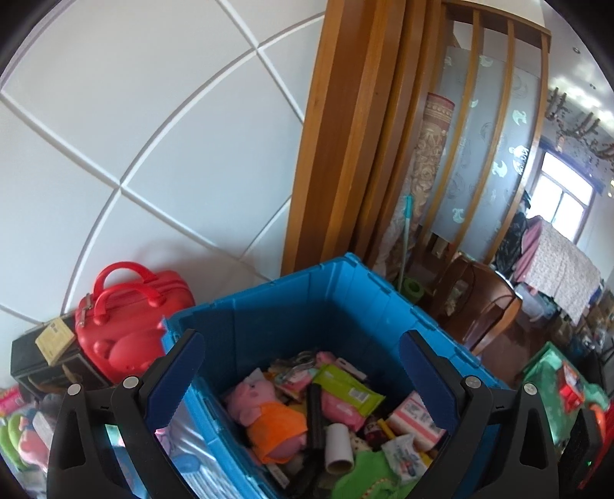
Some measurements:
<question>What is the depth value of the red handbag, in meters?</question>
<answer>Roughly 0.350 metres from the viewpoint.</answer>
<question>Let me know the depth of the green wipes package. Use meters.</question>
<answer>I'd say 0.446 metres.</answer>
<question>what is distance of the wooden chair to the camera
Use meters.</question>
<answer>It's 0.847 metres away.</answer>
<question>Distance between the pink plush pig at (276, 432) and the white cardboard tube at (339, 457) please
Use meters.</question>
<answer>The distance is about 0.113 metres.</answer>
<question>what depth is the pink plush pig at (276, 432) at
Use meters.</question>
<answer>Somewhere near 0.320 metres.</answer>
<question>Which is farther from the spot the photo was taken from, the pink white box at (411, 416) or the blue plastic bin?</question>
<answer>The blue plastic bin is deeper.</answer>
